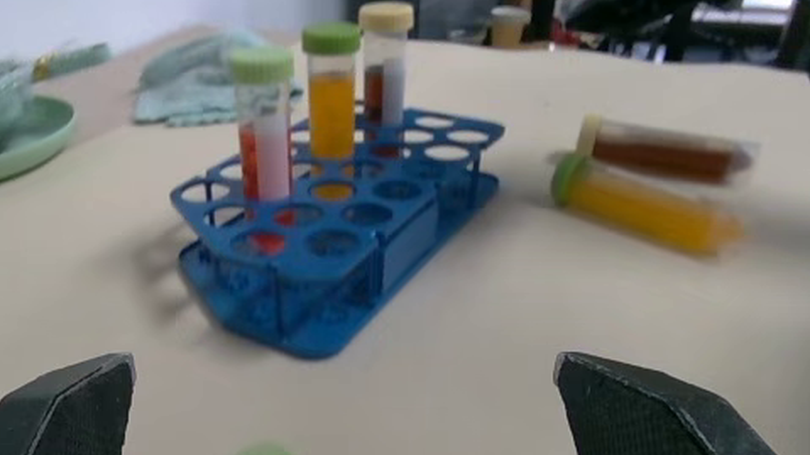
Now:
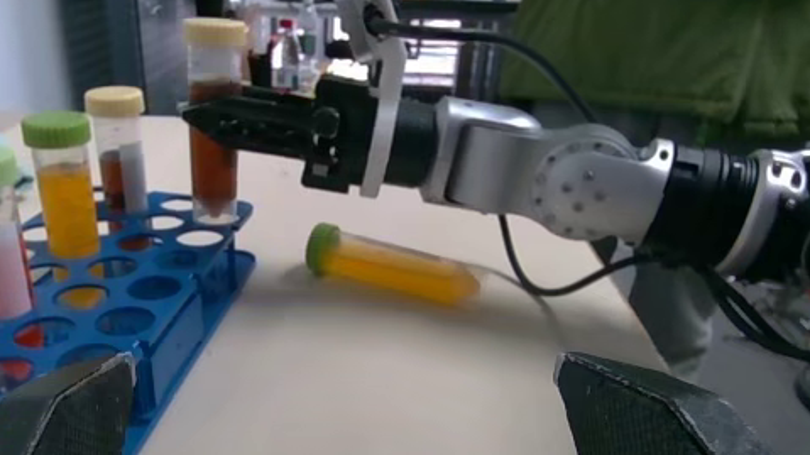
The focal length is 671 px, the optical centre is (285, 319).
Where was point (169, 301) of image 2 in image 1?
[409, 203]
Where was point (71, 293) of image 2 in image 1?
[324, 188]
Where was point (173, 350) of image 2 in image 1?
[405, 248]
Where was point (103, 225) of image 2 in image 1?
[360, 134]
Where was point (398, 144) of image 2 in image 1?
moved
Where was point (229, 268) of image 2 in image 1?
[471, 188]
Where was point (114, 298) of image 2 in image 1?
[359, 195]
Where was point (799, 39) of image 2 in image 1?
out of view
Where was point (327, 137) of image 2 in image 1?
moved
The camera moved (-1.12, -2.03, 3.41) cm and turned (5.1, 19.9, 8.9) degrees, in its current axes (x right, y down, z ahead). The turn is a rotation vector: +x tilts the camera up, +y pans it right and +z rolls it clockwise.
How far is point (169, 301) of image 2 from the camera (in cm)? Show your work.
Same point in image 1: (409, 203)
Lens distortion: small
Corrected for the turn = (409, 203) rotated by (-5.1, -19.9, -8.9) degrees = (160, 265)
Parallax in y = 265 - 301 = -36 px
Pixels from centre = 265 - 319 = -54 px
Depth = (focal length × move down - pixels from centre × move ahead) / parallax = (671 × (-2.03) - (-54) × 3.41) / (-36) = (-1362.13 - (-184.14)) / (-36) = -1177.99 / (-36) = 32.7 cm
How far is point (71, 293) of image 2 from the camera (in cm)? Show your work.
Same point in image 1: (324, 188)
Lens distortion: small
Corrected for the turn = (324, 188) rotated by (-5.1, -19.9, -8.9) degrees = (70, 259)
Parallax in y = 259 - 293 = -34 px
Pixels from centre = 259 - 319 = -60 px
Depth = (focal length × move down - pixels from centre × move ahead) / parallax = (671 × (-2.03) - (-60) × 3.41) / (-34) = (-1362.13 - (-204.6)) / (-34) = -1157.53 / (-34) = 34.0 cm
